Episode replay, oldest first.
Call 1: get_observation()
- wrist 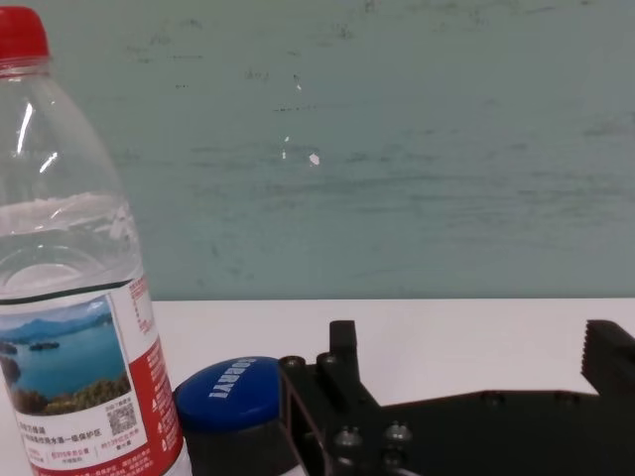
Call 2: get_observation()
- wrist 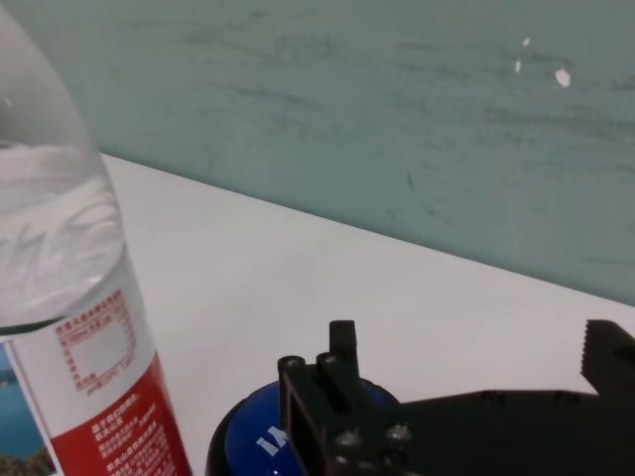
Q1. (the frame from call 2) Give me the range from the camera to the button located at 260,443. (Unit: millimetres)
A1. 220 mm or so.

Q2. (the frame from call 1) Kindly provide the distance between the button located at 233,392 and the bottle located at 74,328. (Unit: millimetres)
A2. The distance is about 111 mm.

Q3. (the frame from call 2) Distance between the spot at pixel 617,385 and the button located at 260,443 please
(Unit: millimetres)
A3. They're about 124 mm apart.

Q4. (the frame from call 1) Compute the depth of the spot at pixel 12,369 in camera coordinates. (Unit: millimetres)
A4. The spot at pixel 12,369 sits about 226 mm away.

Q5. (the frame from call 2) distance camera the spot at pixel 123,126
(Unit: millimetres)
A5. Roughly 737 mm from the viewpoint.

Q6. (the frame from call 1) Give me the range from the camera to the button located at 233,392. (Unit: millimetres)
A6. Around 313 mm.

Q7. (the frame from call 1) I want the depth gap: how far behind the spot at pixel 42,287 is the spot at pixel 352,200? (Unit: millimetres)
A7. Around 281 mm deeper.

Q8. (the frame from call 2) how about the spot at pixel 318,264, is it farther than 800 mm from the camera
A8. nope

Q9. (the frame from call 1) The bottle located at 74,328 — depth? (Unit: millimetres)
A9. The bottle located at 74,328 sits about 221 mm away.

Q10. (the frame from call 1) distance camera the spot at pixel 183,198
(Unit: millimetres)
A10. 542 mm, roughly.

